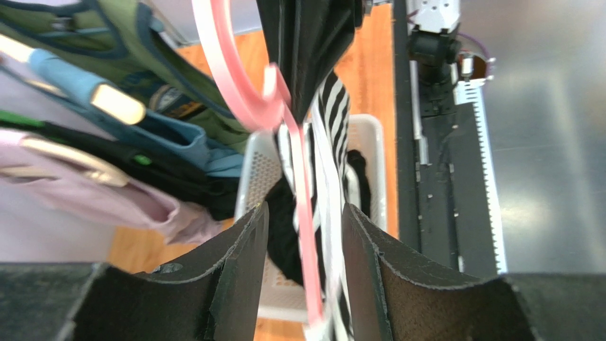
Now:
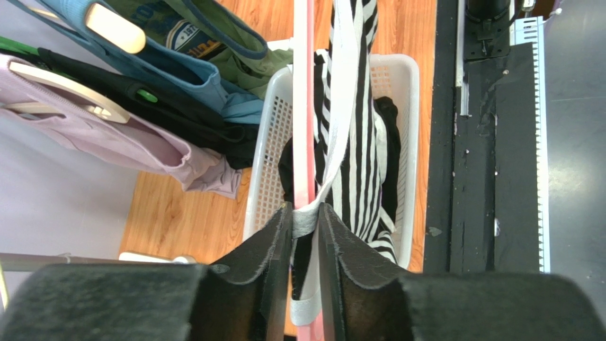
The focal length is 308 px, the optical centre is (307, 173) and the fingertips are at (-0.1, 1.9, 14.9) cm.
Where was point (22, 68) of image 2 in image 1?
[36, 144]
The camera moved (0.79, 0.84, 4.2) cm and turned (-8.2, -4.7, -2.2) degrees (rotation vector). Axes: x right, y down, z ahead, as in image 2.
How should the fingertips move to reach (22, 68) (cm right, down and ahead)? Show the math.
Match in image 1: (36, 144)
Lens distortion: small
With the camera's turn undone = (36, 144) rotated by (8.2, 4.7, 2.2) degrees = (74, 92)
Parallax in x = 74 − 22 = 52 px
Pixels from centre = 74 − 307 = -233 px
Depth = (focal length × move right − pixels from centre × move ahead) / parallax = (308 × 0.79 − (-233) × 4.2) / 52 = (243.32 − (-978.6)) / 52 = 1221.92 / 52 = 23.5 cm
Right of the camera ≈ -22.0 cm
Down from the camera ≈ -8.1 cm
Offset = (right, down, depth) − fingertips = (-22.0, -8.1, 23.5) − (-0.1, 1.9, 14.9) = (-21.9, -10.0, 8.6) cm
Is that point where the fingertips would close? no
